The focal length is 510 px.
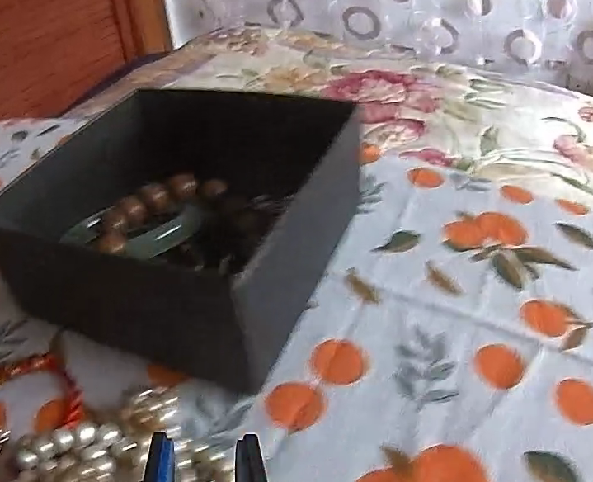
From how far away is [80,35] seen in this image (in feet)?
3.67

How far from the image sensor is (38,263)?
6.77 inches

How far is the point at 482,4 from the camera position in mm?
1707

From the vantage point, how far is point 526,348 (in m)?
0.18

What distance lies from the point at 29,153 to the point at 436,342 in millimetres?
319

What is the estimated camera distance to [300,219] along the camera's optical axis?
0.558ft

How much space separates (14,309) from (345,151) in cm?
16.7

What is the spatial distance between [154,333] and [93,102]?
956 mm

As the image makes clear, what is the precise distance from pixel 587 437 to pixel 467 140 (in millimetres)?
827

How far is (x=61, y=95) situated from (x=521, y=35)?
5.281 ft

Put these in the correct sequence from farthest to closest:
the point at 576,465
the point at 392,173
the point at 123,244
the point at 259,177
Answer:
the point at 392,173 > the point at 259,177 > the point at 123,244 > the point at 576,465

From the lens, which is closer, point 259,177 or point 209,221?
point 209,221

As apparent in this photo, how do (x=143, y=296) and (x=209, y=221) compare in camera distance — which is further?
(x=209, y=221)

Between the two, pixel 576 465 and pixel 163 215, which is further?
pixel 163 215

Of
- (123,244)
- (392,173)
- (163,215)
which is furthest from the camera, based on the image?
(392,173)

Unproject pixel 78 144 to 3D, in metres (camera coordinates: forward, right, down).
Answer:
(0.229, -0.103, -0.050)

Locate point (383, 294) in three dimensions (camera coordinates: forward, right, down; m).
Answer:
(0.210, 0.036, 0.021)

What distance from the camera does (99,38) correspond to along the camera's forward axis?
46.47 inches

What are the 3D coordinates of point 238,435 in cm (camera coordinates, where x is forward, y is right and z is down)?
(16.0, -1.8, 6.4)

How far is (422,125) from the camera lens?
0.95 m

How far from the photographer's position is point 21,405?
170 millimetres

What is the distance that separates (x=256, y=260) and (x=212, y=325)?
2.6cm

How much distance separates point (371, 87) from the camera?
3.629 ft
